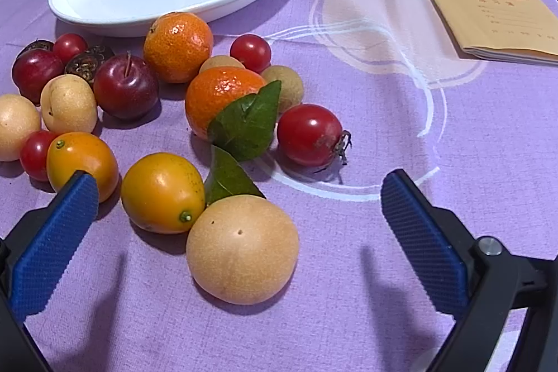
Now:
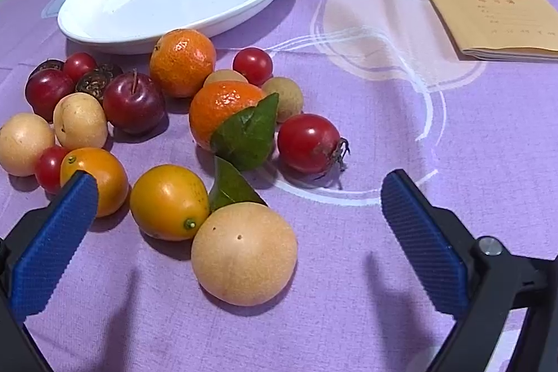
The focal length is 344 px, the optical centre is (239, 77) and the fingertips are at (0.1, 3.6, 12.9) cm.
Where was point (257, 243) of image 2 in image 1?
[259, 238]
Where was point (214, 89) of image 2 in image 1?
[213, 74]
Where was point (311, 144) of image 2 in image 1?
[314, 135]
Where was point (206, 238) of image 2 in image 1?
[204, 232]
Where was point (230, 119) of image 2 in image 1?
[231, 106]
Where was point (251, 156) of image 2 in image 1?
[251, 146]
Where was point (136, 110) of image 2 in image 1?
[128, 94]
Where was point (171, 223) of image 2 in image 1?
[166, 215]
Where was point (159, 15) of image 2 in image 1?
out of view
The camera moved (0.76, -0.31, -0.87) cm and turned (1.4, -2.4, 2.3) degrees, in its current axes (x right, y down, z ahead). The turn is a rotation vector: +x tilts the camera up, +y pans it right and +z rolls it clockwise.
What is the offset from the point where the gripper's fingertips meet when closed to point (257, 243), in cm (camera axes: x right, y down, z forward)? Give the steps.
Match in image 1: (259, 238)
Lens distortion: large, but it mostly cancels out here
Without the rotation = (259, 238) rotated by (-1.4, 2.4, -2.3) degrees = (281, 248)
Shift in x = 281 - 257 = 24 px
Pixels from centre = 281 - 239 = 42 px
Depth = (focal length * move right - pixels from centre * move ahead) / shift = (344 * 0.76 - 42 * (-0.87)) / 24 = (261.44 - (-36.54)) / 24 = 297.98 / 24 = 12.4 cm
Right of the camera ≈ 0.7 cm
Down from the camera ≈ 6.5 cm
From the fingertips = (right, down, depth) - fingertips = (0.7, 6.5, 12.4) - (0.1, 3.6, 12.9) = (0.6, 2.9, -0.5) cm
Between the fingers? no
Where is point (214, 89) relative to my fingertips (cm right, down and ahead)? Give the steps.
Match in image 1: (213, 74)
Lens distortion: small
Without the rotation = (213, 74) rotated by (-1.4, 2.4, -2.3) degrees = (228, 83)
Shift in x = 228 - 214 = 14 px
Pixels from centre = 228 - 239 = -11 px
Depth = (focal length * move right - pixels from centre * move ahead) / shift = (344 * 0.76 - (-11) * (-0.87)) / 14 = (261.44 - 9.57) / 14 = 251.87 / 14 = 18.0 cm
Right of the camera = (x - centre x) * depth / focal length = (214 - 239) * 18.0 / 344 = -1.3 cm
Down from the camera = (y - centre y) * depth / focal length = (89 - 77) * 18.0 / 344 = 0.6 cm
From the fingertips = (right, down, depth) - fingertips = (-1.3, 0.6, 18.0) - (0.1, 3.6, 12.9) = (-1.4, -3.0, 5.1) cm
Between the fingers? no
